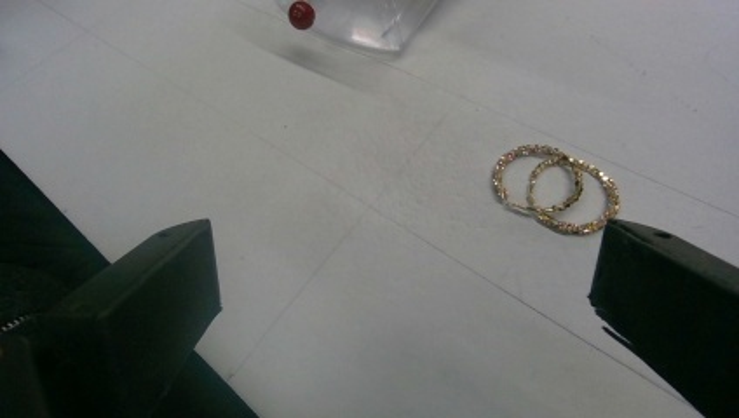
The camera is separated from the point at (x=579, y=323) by 0.164 metres.
Measured point to point, the point at (x=485, y=220) and the point at (x=476, y=159) are 0.037 metres apart.
Of the two, the point at (x=258, y=98) and the point at (x=485, y=220), the farther is the point at (x=258, y=98).
The estimated distance from the point at (x=258, y=98) to the point at (x=384, y=384) is 0.192 metres.
The straight-line distance between the point at (x=349, y=145) and the point at (x=579, y=323) is 0.148 metres.
The distance between the lens and the point at (x=384, y=384) is 0.164 metres.
The point at (x=551, y=361) is at a depth of 0.158 metres.
